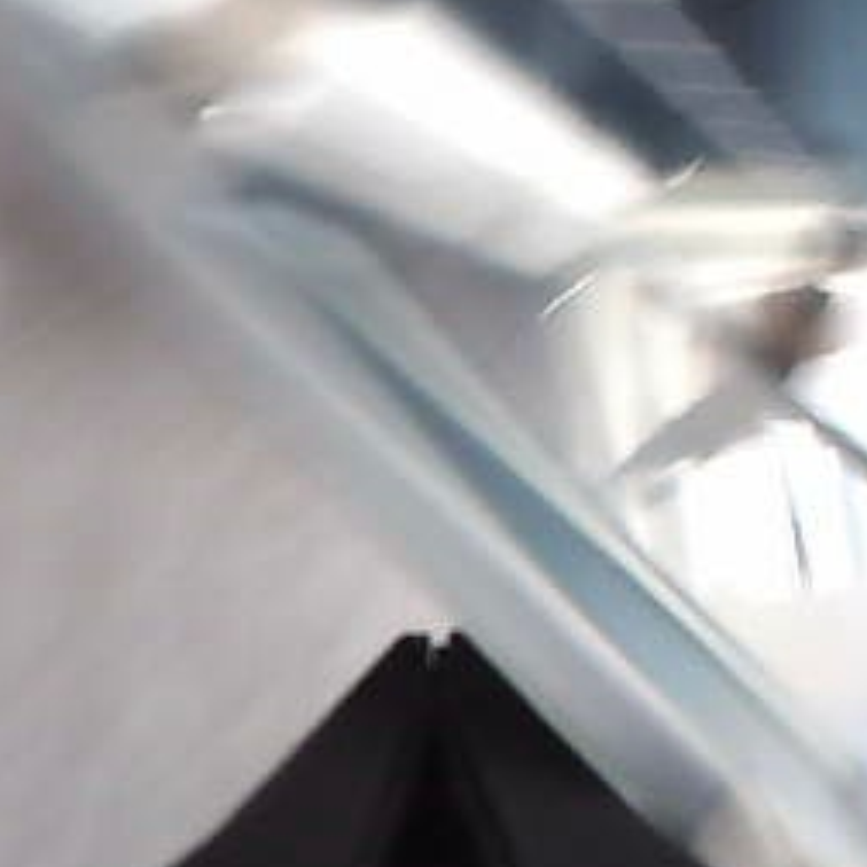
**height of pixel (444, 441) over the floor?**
10.3 centimeters.

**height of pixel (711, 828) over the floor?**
13.9 centimeters.

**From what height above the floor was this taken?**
17.6 centimeters.

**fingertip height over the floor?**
12.3 centimeters.

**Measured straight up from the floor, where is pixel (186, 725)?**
0.0 centimeters.

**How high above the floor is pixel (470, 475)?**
10.8 centimeters.

